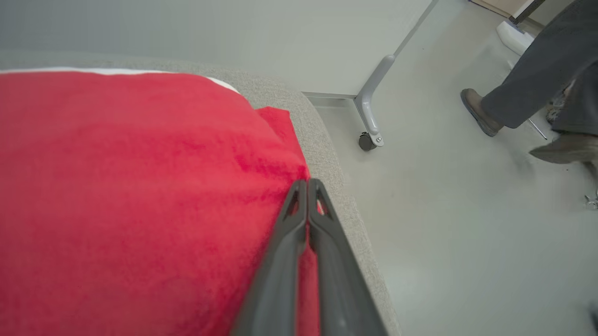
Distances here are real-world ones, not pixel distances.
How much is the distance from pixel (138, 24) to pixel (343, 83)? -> roughly 0.55 m
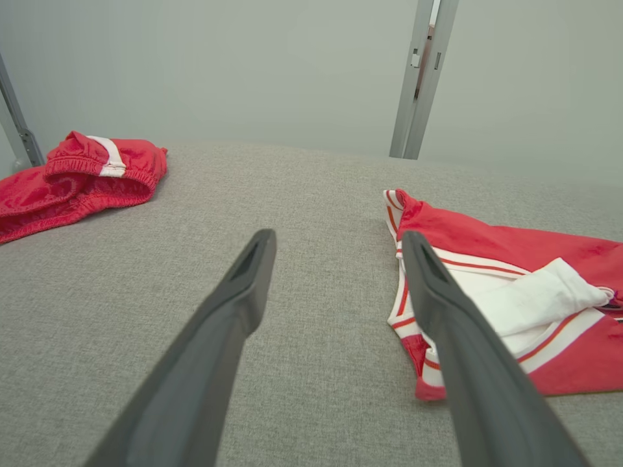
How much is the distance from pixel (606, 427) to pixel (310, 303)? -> roughly 0.21 m
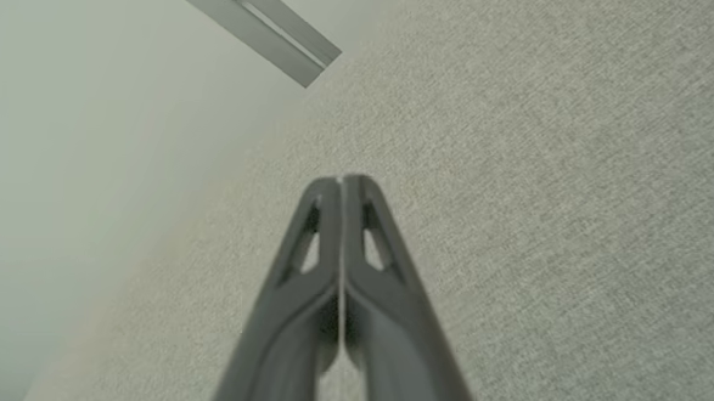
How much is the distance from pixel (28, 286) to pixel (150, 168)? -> roughly 0.36 m
